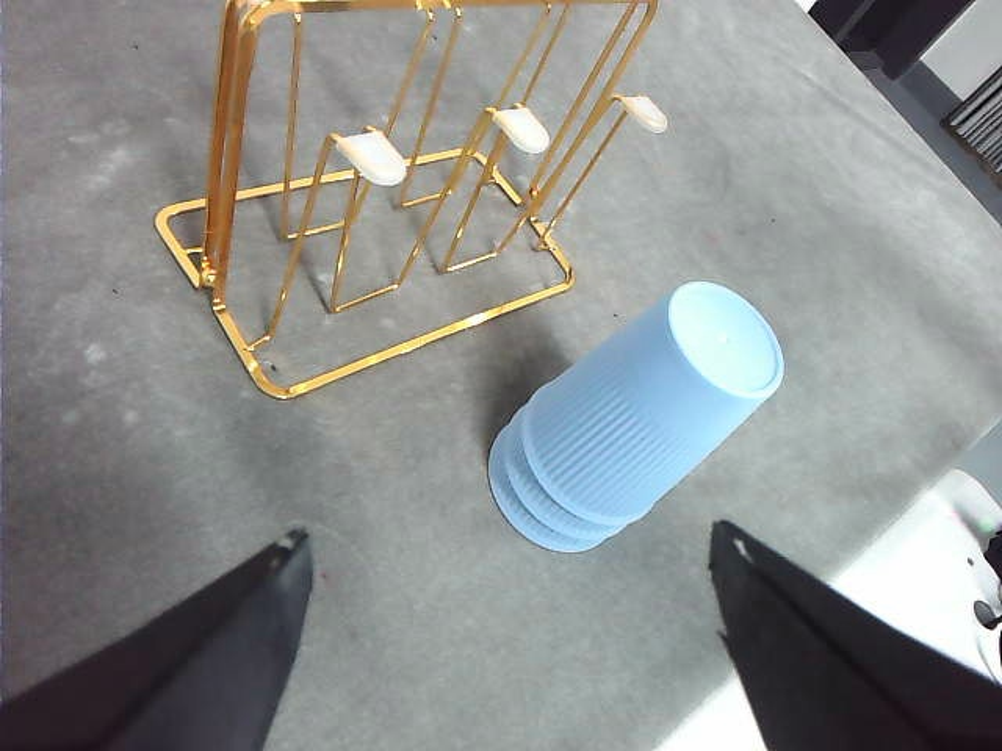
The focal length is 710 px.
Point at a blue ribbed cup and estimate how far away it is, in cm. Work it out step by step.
Location: (628, 421)
Edges: (581, 359), (686, 473)
Apparent span = sqrt((686 - 581)^2 + (473 - 359)^2) = 155 px
Real span: about 6.9 cm
Distance from the camera = focal length * real span / apparent span = 710 * 6.9 / 155 = 31.6 cm
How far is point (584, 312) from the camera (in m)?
0.484
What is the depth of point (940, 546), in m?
0.507
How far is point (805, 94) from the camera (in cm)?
80.6
